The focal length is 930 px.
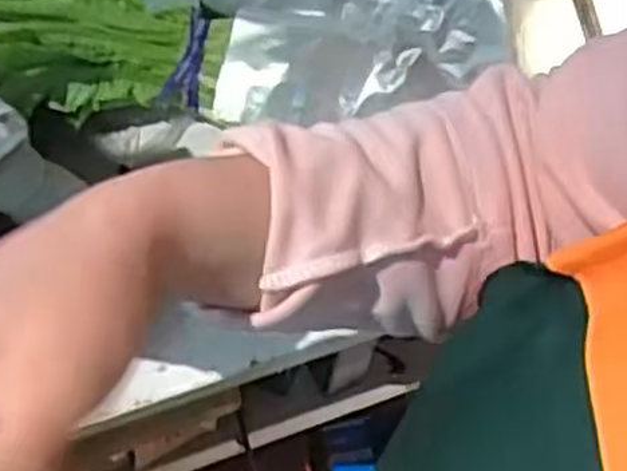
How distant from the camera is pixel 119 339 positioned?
0.258m

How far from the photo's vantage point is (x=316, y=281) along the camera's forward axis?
12.47 inches

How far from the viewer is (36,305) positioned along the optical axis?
0.829 ft

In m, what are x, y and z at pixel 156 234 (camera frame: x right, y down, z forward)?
(-0.048, 0.000, 0.278)

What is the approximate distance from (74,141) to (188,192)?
0.467 m

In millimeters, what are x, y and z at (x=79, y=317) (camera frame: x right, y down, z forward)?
(-65, 23, 254)

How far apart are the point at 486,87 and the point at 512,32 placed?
0.383 meters

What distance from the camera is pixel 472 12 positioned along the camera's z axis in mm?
717

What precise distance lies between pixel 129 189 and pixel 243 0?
21.19 inches

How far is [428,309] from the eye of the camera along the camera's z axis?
1.182 feet

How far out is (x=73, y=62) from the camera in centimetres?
69.6

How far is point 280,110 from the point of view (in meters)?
0.751

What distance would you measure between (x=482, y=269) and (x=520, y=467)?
0.105 m

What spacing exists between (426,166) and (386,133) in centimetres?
2.0

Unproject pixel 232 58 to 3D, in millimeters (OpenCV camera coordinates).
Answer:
(-66, -144, 743)

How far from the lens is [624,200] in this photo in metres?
0.329

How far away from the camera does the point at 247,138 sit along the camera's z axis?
328 mm

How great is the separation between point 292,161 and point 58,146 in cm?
44.5
